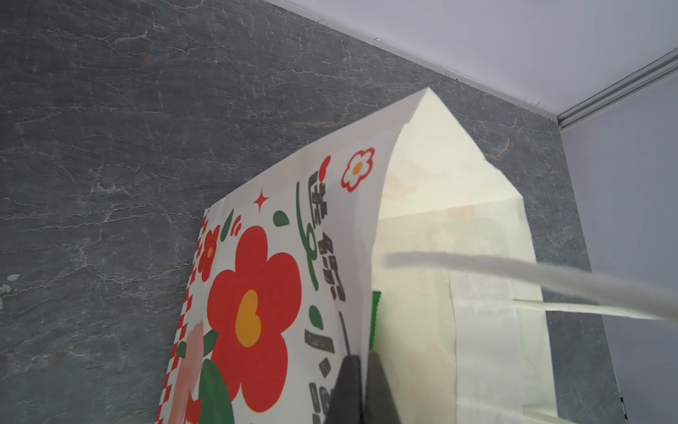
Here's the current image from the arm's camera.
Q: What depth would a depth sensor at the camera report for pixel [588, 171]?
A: 66.6 cm.
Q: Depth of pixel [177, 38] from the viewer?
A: 37.6 cm.
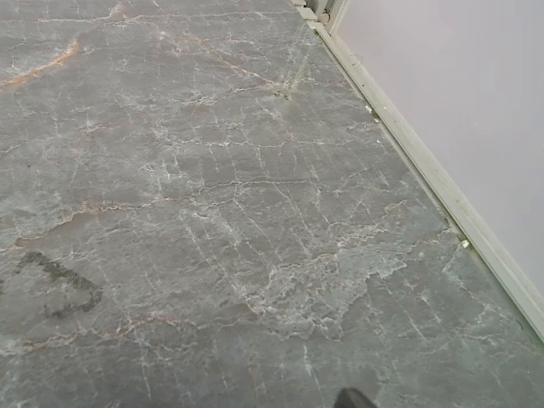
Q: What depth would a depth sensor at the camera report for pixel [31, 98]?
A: 22.1 cm.
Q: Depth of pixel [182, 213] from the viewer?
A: 21.1 cm.
